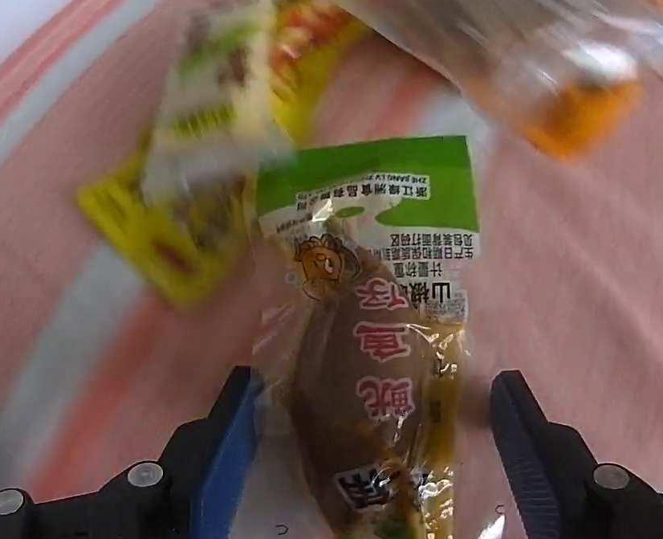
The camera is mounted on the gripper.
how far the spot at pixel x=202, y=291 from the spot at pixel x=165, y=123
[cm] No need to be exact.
6

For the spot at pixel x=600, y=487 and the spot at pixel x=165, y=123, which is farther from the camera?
spot at pixel x=165, y=123

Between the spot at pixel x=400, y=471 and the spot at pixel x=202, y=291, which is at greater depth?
spot at pixel x=202, y=291

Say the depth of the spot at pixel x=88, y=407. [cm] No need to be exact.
14

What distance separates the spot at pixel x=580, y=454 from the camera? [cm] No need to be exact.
8

